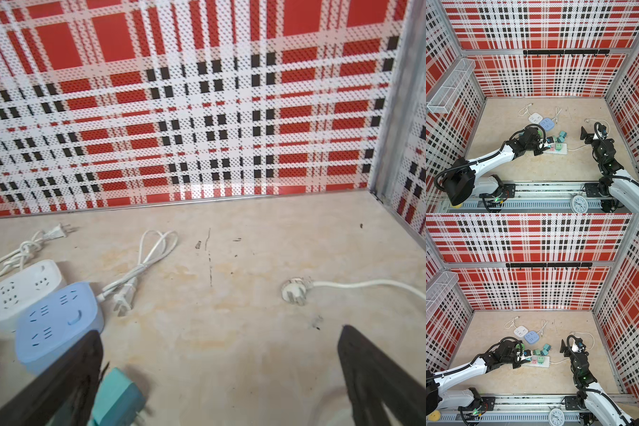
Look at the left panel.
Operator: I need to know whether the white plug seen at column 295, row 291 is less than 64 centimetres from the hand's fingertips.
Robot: yes
